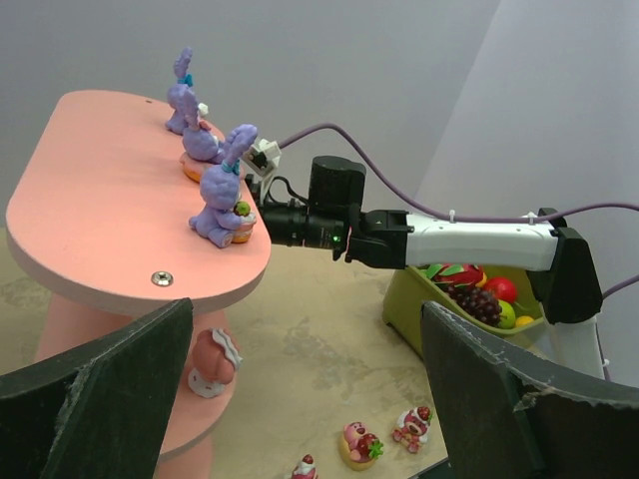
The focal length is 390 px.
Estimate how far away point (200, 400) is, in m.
0.362
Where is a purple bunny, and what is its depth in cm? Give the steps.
Position in the image: (216, 224)
Opposite edges: (215, 244), (249, 125)
Span in the image = sqrt((249 - 215)**2 + (244 - 125)**2) = 124 px
True span ~ 9.0 cm
Depth = focal length * true span / span in the image = 390 * 9.0 / 124 = 28.3 cm
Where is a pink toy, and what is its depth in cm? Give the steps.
Position in the image: (216, 356)
Opposite edges: (203, 397), (225, 331)
Span in the image = sqrt((225 - 203)**2 + (397 - 331)**2) = 70 px
True span ~ 6.7 cm
Depth = focal length * true span / span in the image = 390 * 6.7 / 70 = 37.3 cm
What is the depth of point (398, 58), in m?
0.978
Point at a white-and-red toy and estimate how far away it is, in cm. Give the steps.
Position in the image: (413, 423)
Opposite edges: (397, 421), (427, 433)
Span in the image = sqrt((427 - 397)**2 + (433 - 421)**2) = 32 px
True span ~ 4.7 cm
Depth = focal length * true span / span in the image = 390 * 4.7 / 32 = 57.3 cm
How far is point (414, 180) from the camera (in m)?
1.268
